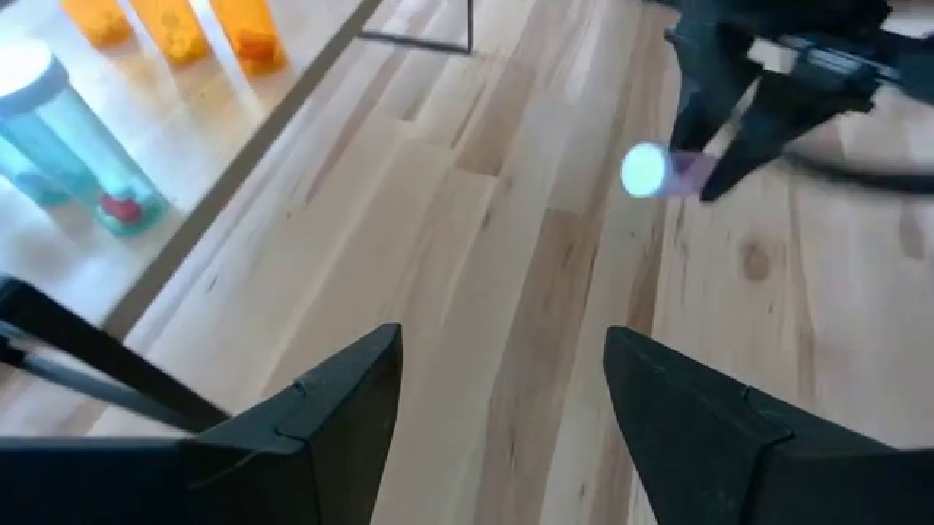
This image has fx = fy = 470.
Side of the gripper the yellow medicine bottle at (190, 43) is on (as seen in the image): left
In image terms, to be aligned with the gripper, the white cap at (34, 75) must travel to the right.
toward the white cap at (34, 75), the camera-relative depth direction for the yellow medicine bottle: closer
